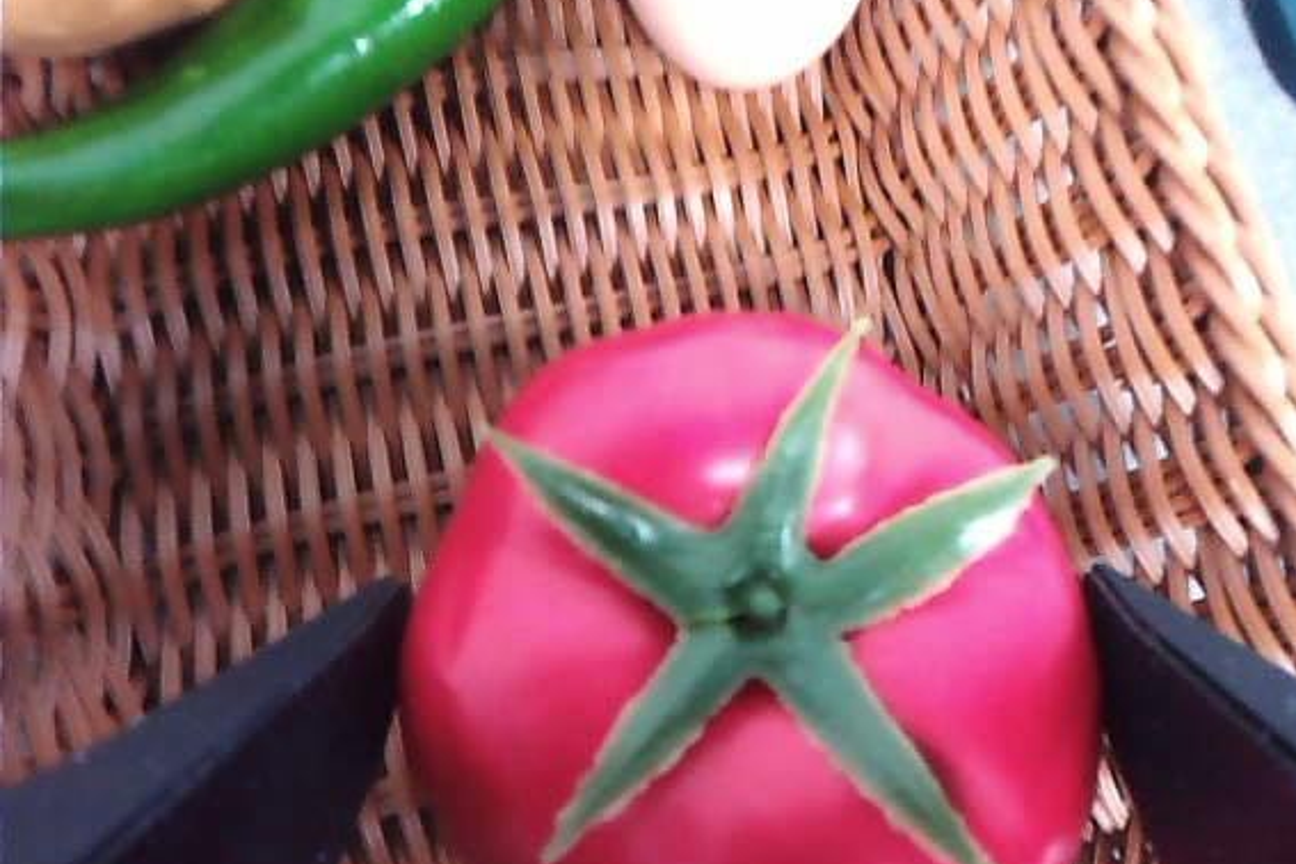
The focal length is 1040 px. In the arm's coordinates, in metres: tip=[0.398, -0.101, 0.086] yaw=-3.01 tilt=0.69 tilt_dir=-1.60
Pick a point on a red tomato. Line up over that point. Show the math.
Red tomato: at (755, 650)
Going straight down, the gripper lands at: (757, 600)
Offset right in the picture ≈ -0.004 m
Offset up in the picture ≈ -0.007 m
Picture right, in the arm's axes = (cos(yaw), sin(yaw)) = (cos(-3.01), sin(-3.01)) = (-0.991, -0.131)
Picture up, in the arm's axes = (-sin(yaw), cos(yaw)) = (0.131, -0.991)
Move = offset right * picture right + offset up * picture up = -0.004 * (-0.991, -0.131) + (-0.007) * (0.131, -0.991) = (0.003, 0.007) m
Goal = tip + move = (0.398, -0.101) + (0.003, 0.007) = (0.401, -0.094) m
Length of the move = sqrt(0.003^2 + 0.007^2) = 0.008 m
Lined up before the move (within 0.02 m)? 0.008 < 0.02, so yes
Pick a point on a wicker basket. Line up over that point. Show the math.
Wicker basket: at (984, 213)
Going straight down, the gripper lands at: (757, 600)
Offset right in the picture ≈ 0.041 m
Offset up in the picture ≈ 0.063 m
Picture right, in the arm's axes = (cos(yaw), sin(yaw)) = (cos(-3.01), sin(-3.01)) = (-0.991, -0.131)
Picture up, in the arm's axes = (-sin(yaw), cos(yaw)) = (0.131, -0.991)
Move = offset right * picture right + offset up * picture up = 0.041 * (-0.991, -0.131) + 0.063 * (0.131, -0.991) = (-0.032, -0.068) m
Goal = tip + move = (0.398, -0.101) + (-0.032, -0.068) = (0.366, -0.169) m
Length of the move = sqrt((-0.032)^2 + (-0.068)^2) = 0.075 m
Lined up before the move (within 0.02 m)? 0.075 >= 0.02, so no
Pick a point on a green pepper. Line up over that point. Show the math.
Green pepper: at (323, 19)
Going straight down, the gripper lands at: (757, 600)
Offset right in the picture ≈ -0.063 m
Offset up in the picture ≈ 0.087 m
Picture right, in the arm's axes = (cos(yaw), sin(yaw)) = (cos(-3.01), sin(-3.01)) = (-0.991, -0.131)
Picture up, in the arm's axes = (-sin(yaw), cos(yaw)) = (0.131, -0.991)
Move = offset right * picture right + offset up * picture up = -0.063 * (-0.991, -0.131) + 0.087 * (0.131, -0.991) = (0.074, -0.078) m
Goal = tip + move = (0.398, -0.101) + (0.074, -0.078) = (0.472, -0.179) m
Length of the move = sqrt(0.074^2 + (-0.078)^2) = 0.108 m
Lined up before the move (within 0.02 m)? 0.108 >= 0.02, so no
